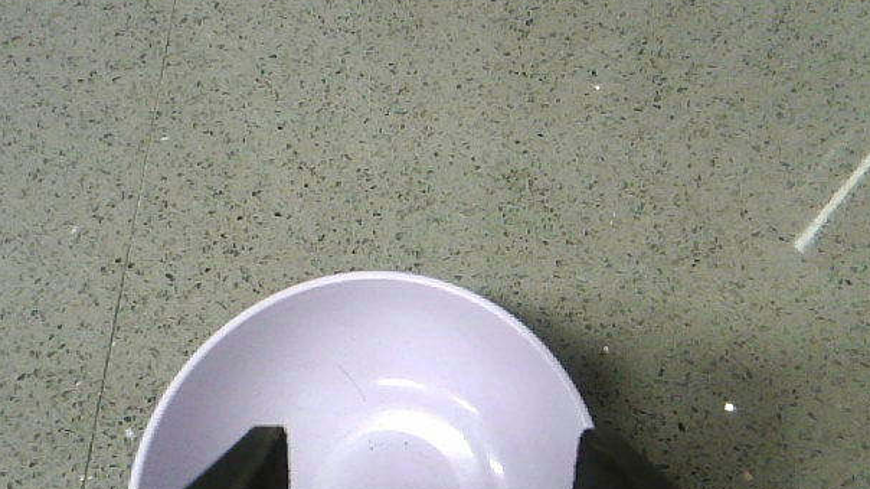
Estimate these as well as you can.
**Would a 22 centimetres advance of the TCP along its approach vector fall short of the bowl at column 434, row 421?**
no

